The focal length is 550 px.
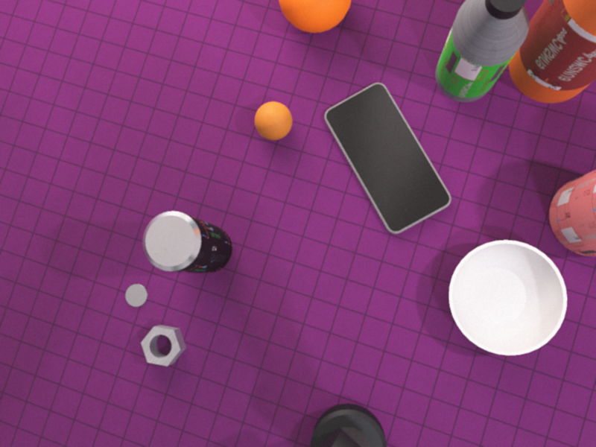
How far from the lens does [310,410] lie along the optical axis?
0.58 meters

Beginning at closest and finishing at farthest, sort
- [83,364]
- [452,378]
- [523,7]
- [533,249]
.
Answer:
[523,7]
[533,249]
[452,378]
[83,364]

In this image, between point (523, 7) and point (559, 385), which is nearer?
point (523, 7)

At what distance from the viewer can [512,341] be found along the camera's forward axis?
21.58 inches

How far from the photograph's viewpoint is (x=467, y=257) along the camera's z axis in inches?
21.28

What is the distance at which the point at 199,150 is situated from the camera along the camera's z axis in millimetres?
626

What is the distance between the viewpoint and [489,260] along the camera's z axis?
56.9cm

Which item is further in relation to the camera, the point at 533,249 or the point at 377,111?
the point at 377,111

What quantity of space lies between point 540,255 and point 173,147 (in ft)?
1.34

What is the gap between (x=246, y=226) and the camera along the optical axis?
2.005 feet

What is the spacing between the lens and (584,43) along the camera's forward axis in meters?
0.46

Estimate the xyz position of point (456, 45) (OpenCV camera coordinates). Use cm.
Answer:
(14.4, -16.2, 50.0)

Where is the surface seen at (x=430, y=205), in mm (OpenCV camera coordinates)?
(141, -19, 585)

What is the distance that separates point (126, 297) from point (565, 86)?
0.51 meters

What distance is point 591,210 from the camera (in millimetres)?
472

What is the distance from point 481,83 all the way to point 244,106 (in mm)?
256

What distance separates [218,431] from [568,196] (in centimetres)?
43.2
